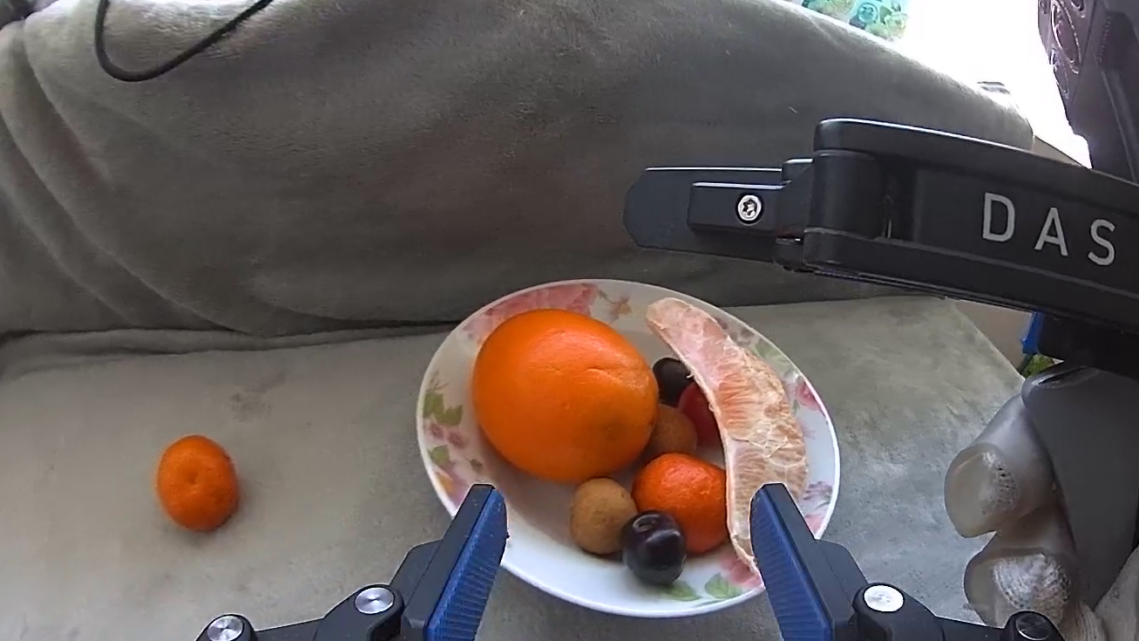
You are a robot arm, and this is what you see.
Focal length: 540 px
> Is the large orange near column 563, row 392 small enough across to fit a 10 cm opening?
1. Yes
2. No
1
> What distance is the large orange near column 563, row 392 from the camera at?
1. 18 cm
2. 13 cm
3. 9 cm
1
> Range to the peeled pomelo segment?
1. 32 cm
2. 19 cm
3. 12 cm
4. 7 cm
2
